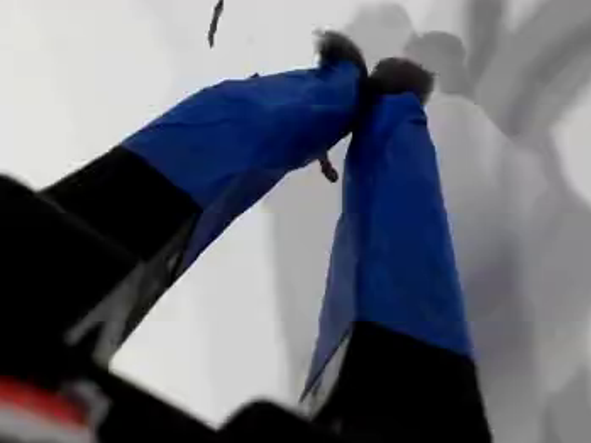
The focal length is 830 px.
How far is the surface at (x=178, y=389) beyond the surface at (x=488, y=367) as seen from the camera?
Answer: About 0.046 m.
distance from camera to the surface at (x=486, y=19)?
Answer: 0.166 m.
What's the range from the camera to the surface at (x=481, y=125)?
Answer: Close to 0.172 m.
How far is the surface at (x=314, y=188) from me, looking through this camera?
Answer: Looks like 0.196 m.
